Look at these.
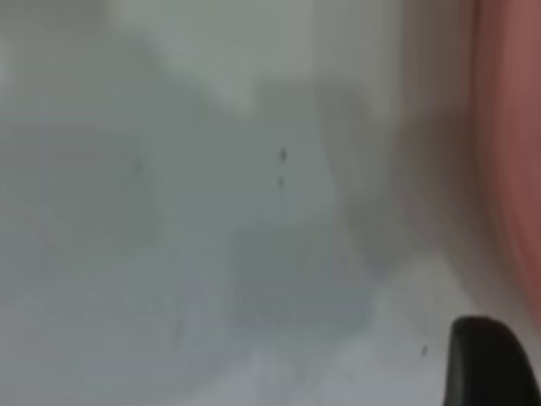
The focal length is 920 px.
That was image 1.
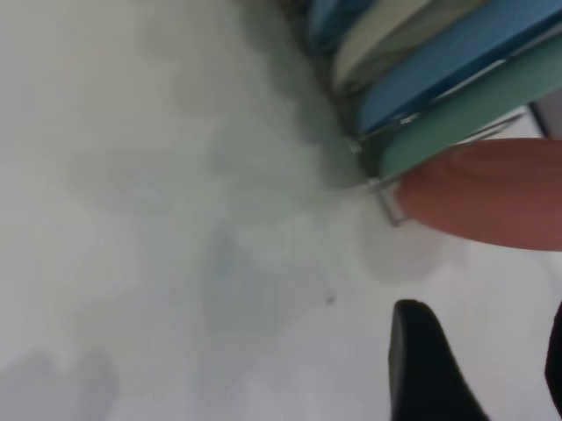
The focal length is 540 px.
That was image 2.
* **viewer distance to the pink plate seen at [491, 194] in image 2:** 33.0 cm
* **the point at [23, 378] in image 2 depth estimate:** 22.3 cm
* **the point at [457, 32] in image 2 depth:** 29.8 cm
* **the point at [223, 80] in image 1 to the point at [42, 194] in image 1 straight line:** 4.0 cm
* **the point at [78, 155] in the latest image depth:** 26.8 cm
